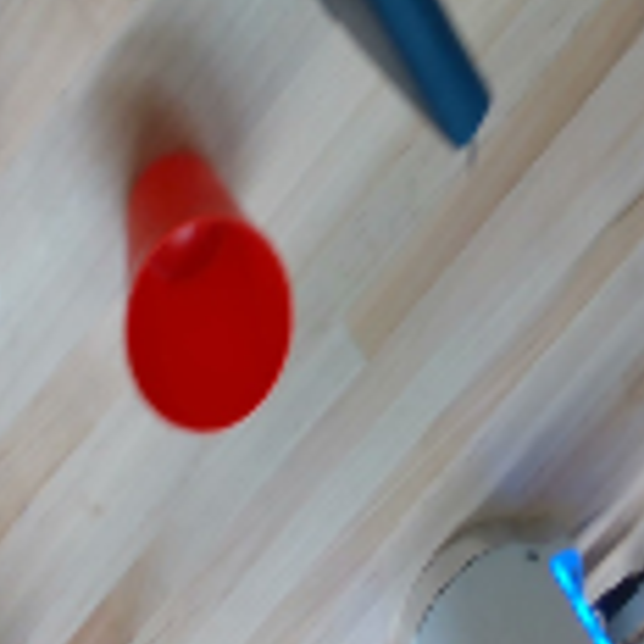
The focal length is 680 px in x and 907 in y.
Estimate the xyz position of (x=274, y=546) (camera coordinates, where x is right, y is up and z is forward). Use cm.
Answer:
(-3.3, -11.7, 47.8)

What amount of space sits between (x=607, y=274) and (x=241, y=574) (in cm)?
30.3

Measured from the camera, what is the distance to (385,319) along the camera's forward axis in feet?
1.440

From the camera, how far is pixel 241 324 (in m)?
0.346

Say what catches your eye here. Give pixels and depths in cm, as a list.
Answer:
- red cup (208, 319): 35.8 cm

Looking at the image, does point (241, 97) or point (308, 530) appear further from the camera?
point (308, 530)

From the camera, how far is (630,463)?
57.7 centimetres

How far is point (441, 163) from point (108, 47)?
0.193 metres

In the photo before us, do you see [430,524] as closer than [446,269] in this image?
No

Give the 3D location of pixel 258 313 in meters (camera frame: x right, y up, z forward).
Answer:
(-0.032, 0.003, 0.340)

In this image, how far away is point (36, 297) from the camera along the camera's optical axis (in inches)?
14.08

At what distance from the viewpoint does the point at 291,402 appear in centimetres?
43.8

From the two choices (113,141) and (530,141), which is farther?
(530,141)

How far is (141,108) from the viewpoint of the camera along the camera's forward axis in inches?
13.41

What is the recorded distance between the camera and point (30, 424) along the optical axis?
38.2 centimetres

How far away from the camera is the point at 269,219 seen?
386mm

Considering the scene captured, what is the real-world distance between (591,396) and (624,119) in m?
0.166

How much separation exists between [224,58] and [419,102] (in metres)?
0.133
